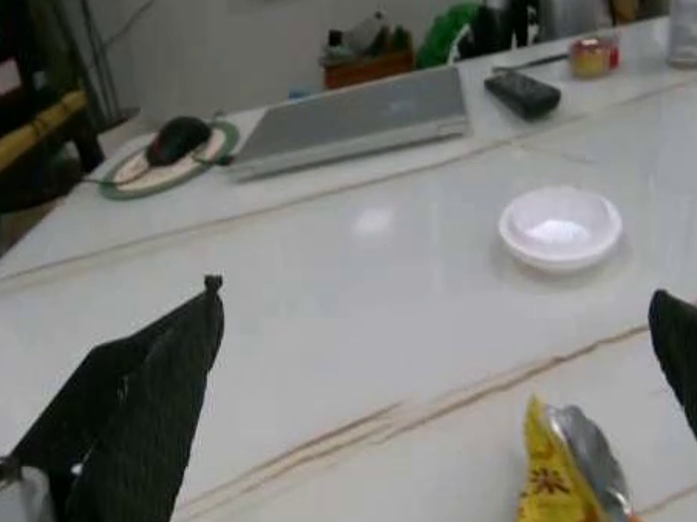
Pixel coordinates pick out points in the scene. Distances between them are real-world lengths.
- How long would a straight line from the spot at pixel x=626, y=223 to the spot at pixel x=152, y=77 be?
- 2526 mm
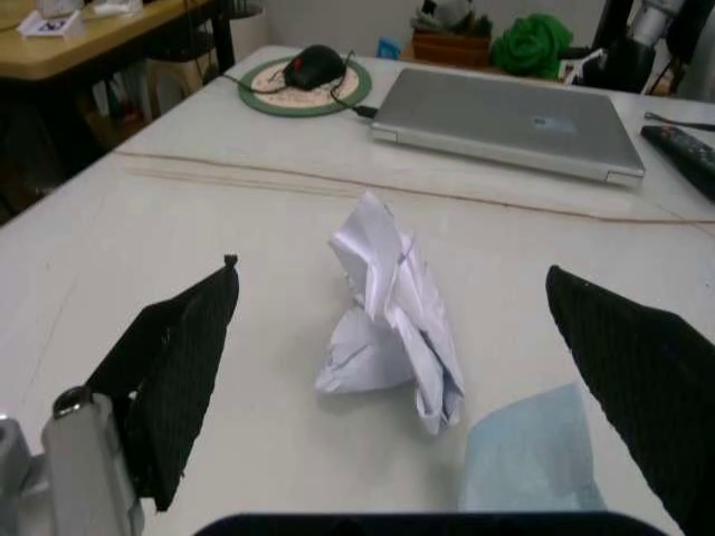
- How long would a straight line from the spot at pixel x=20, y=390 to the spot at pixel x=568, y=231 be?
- 454 mm
